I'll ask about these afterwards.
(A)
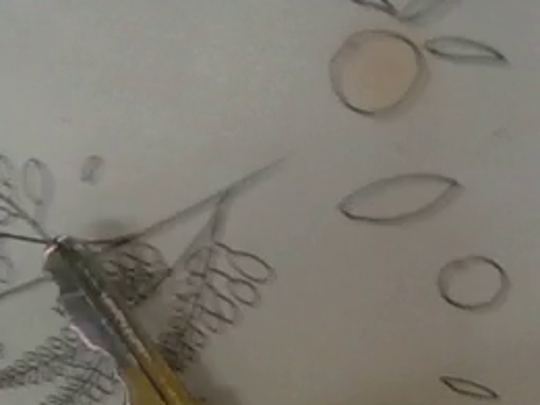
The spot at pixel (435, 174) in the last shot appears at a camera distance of 0.08 meters.
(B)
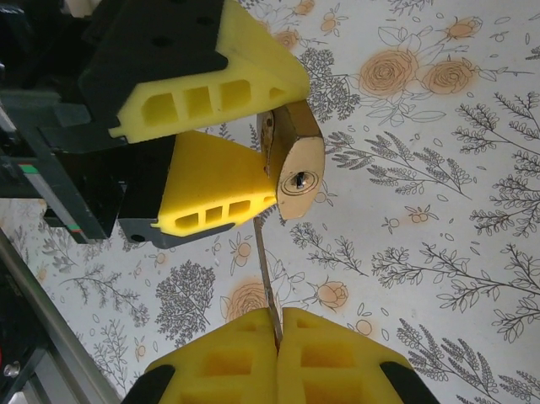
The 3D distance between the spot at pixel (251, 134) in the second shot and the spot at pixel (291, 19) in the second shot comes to 0.12 meters.
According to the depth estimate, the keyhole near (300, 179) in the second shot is 0.12 meters from the camera.
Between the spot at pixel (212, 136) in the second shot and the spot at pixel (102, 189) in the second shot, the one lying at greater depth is the spot at pixel (212, 136) in the second shot.
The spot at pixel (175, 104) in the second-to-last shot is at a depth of 0.08 meters.
